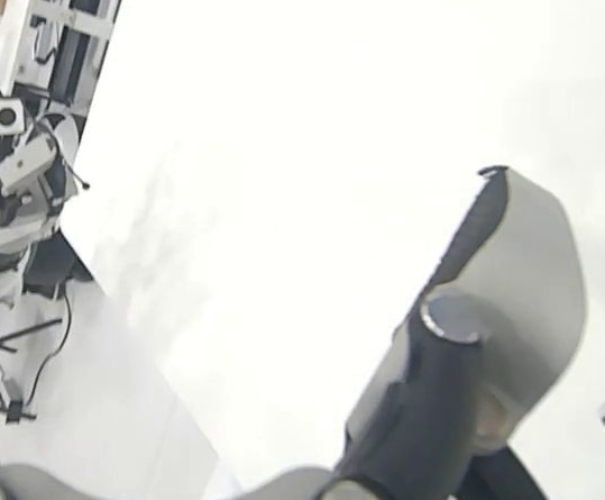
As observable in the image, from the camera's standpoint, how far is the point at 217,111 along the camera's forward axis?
17.66 inches

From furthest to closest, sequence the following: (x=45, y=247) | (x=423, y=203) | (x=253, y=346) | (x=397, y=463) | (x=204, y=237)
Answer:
1. (x=45, y=247)
2. (x=204, y=237)
3. (x=253, y=346)
4. (x=423, y=203)
5. (x=397, y=463)

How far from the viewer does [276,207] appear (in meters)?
0.389

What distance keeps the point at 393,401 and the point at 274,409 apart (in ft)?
1.022

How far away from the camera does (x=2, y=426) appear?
2.782 metres

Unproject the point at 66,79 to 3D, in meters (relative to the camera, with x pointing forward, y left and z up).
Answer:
(2.222, 1.125, 0.835)

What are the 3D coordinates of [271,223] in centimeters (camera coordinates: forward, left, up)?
(39.2, 2.4, 2.3)

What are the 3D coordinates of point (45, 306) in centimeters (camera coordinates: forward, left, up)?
(241.7, 128.3, -28.9)

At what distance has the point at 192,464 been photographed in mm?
1531

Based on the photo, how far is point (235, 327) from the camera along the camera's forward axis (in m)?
0.409

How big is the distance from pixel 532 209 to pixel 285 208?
292 millimetres

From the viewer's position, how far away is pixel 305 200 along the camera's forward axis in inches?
14.57

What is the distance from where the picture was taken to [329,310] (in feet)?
1.148

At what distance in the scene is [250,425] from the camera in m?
0.387

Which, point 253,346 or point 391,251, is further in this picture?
point 253,346

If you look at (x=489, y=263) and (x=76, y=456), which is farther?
(x=76, y=456)

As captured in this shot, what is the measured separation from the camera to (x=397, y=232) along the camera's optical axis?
12.63 inches

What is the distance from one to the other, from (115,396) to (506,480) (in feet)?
6.542

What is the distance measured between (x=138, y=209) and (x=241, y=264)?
0.186 metres

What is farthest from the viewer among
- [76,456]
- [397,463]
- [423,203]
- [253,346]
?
[76,456]

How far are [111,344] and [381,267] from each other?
177.6 cm

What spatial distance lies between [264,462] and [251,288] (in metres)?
0.120

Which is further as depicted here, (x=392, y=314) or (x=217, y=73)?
(x=217, y=73)
